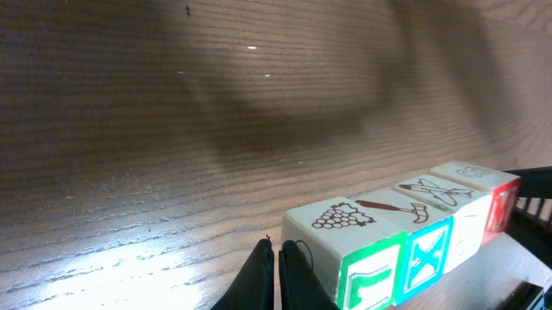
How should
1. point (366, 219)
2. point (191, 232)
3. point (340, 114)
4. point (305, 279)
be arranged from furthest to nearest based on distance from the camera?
point (340, 114) > point (191, 232) > point (366, 219) > point (305, 279)

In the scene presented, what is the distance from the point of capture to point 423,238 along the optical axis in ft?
0.32

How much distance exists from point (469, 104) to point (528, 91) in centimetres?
19.5

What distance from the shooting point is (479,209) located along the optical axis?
0.12 m

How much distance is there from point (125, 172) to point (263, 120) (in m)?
0.08

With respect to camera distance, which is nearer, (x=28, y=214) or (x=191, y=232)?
(x=28, y=214)

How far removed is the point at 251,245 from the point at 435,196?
10.2 centimetres

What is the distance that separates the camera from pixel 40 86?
0.356 feet

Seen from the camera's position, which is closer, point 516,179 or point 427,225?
point 427,225

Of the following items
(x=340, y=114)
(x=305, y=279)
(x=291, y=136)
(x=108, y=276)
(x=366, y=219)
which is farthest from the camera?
(x=340, y=114)

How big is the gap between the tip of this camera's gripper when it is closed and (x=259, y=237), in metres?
0.08

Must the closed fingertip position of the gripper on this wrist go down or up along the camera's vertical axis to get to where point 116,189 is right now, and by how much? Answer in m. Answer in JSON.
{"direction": "up", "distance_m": 0.019}

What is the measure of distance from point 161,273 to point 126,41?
0.11 meters

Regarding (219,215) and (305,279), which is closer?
(305,279)

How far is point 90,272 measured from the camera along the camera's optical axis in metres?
0.12

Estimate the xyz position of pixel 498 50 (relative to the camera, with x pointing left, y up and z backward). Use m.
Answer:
(-0.281, 0.135, -0.353)

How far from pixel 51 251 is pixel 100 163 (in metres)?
0.04

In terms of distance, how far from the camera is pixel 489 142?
351mm

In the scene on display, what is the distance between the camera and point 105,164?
12.3 cm

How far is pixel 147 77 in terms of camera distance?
0.425 feet

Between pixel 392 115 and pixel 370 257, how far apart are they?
18.1 centimetres

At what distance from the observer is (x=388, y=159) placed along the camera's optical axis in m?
0.24

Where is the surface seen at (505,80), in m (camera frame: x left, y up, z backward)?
(-0.306, 0.101, -0.371)

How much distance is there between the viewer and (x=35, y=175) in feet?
0.36

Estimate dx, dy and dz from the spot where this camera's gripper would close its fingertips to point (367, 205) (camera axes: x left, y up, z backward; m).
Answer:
(-0.036, 0.014, -0.014)

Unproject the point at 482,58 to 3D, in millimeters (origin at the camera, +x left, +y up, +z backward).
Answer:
(-243, 115, -328)

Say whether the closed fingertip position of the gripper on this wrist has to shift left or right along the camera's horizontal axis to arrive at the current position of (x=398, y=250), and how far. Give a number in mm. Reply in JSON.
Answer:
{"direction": "right", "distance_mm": 41}
